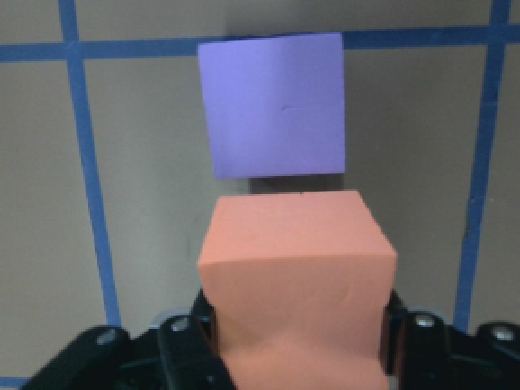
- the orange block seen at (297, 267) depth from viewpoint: 5 in
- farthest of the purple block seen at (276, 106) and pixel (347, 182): pixel (347, 182)
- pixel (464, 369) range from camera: 4 in
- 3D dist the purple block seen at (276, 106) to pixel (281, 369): 4 in
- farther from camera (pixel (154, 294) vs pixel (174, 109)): pixel (154, 294)
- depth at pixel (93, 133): 9 in
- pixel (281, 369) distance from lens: 5 in
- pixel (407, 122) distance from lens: 9 in
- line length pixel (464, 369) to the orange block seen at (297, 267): 2 in
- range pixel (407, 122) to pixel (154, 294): 8 in
